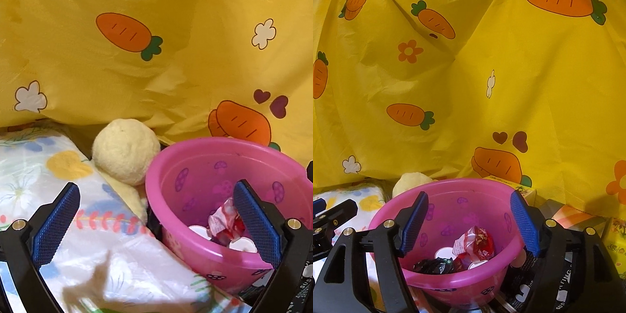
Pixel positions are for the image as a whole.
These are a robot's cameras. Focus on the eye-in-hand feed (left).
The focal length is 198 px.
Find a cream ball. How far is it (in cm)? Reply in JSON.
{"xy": [126, 150], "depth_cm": 35.8}
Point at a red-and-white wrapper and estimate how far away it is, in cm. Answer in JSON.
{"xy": [224, 218], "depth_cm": 29.4}
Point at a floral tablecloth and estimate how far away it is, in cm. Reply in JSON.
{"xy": [29, 176], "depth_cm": 25.4}
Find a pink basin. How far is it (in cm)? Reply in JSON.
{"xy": [224, 150], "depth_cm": 32.2}
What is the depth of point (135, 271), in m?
0.17
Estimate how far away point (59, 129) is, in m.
0.40
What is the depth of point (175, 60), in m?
0.49
